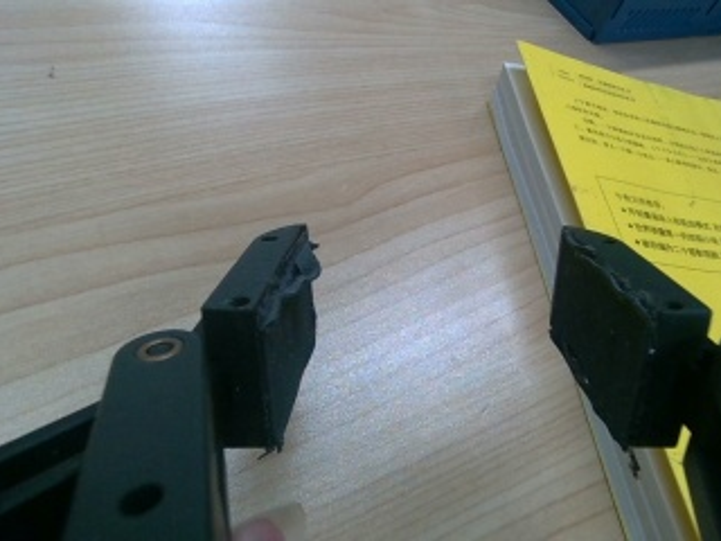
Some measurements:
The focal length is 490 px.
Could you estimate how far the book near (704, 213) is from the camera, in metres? Around 0.161 m
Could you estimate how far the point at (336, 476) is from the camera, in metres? Around 0.117 m
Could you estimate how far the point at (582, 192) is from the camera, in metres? Around 0.147 m
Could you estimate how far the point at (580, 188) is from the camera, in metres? Around 0.148 m
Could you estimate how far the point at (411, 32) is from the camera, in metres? Around 0.234 m
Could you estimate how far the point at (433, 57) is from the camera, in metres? Around 0.225 m
